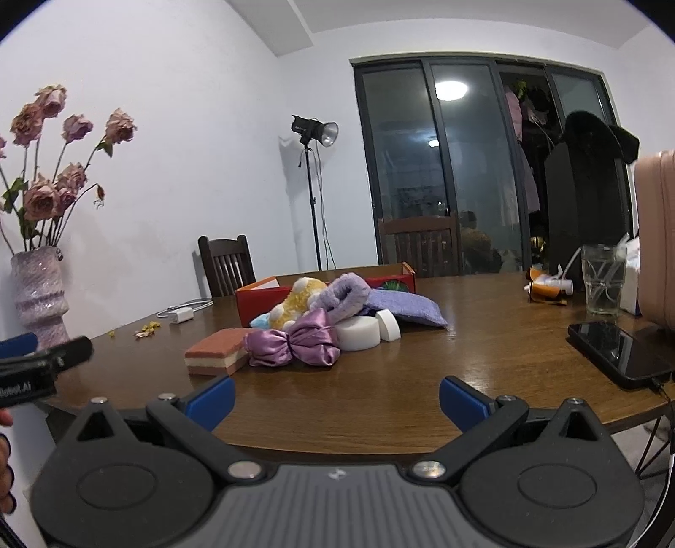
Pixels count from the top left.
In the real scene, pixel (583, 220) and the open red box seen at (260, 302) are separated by 66.6 cm, point to point.
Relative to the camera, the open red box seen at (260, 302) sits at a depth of 55.5 cm.
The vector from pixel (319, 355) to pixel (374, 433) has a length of 14.0 cm.
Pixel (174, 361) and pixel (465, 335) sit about 42.0 cm from each other.
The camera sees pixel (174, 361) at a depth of 42.4 cm.
